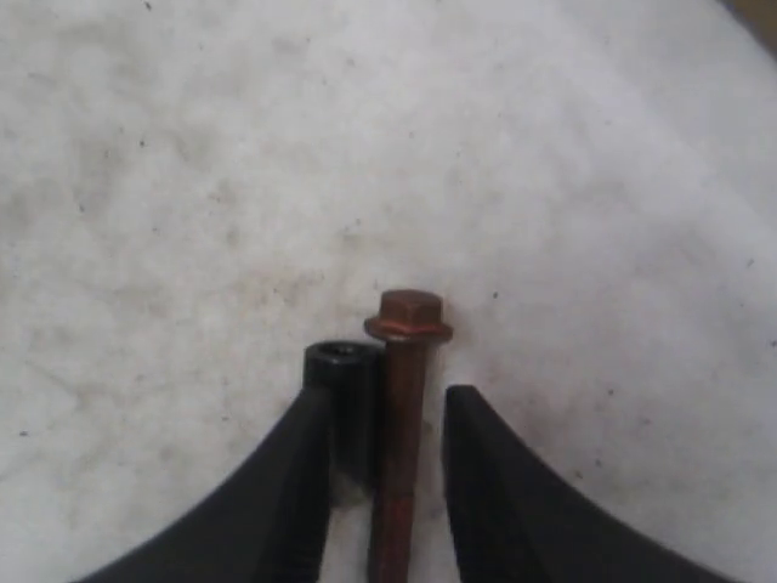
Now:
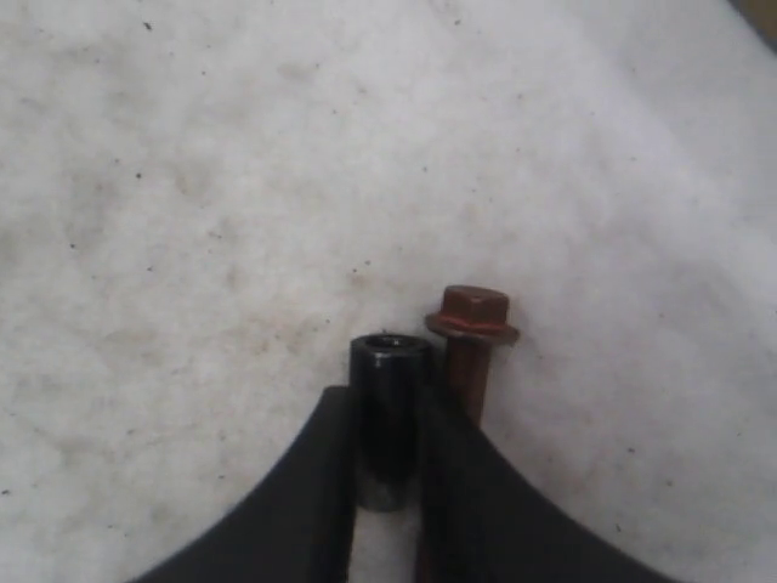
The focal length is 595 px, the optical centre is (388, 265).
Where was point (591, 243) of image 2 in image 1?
[568, 202]
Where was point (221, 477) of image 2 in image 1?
[224, 423]
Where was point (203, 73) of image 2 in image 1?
[201, 44]
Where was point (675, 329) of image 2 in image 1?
[647, 282]
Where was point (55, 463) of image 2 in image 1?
[70, 410]
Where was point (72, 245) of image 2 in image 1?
[81, 208]
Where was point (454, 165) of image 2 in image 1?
[439, 129]
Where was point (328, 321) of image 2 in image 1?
[322, 277]
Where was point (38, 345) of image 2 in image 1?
[52, 301]
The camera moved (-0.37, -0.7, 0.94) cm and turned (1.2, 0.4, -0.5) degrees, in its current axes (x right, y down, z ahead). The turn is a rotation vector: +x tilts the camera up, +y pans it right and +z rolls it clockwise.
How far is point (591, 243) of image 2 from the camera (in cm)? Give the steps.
In image 1: (568, 202)
Lens distortion: small
With the camera's turn undone = (568, 202) rotated by (-1.2, -0.4, 0.5) degrees = (564, 216)
Disparity in x = 564 − 591 = -27 px
Pixels from centre = 564 − 388 = 176 px
Depth = (focal length × move right − pixels from centre × move ahead) / disparity = (595 × (-0.37) − 176 × 0.94) / (-27) = (-220.15 − 165.44) / (-27) = -385.59 / (-27) = 14.3 cm
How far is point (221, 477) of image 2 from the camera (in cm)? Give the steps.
In image 1: (224, 423)
Lens distortion: small
With the camera's turn undone = (224, 423) rotated by (-1.2, -0.4, 0.5) degrees = (217, 435)
Disparity in y = 435 − 477 = -42 px
Pixels from centre = 435 − 265 = 170 px
Depth = (focal length × move down − pixels from centre × move ahead) / disparity = (595 × (-0.7) − 170 × 0.94) / (-42) = (-416.5 − 159.8) / (-42) = -576.3 / (-42) = 13.7 cm
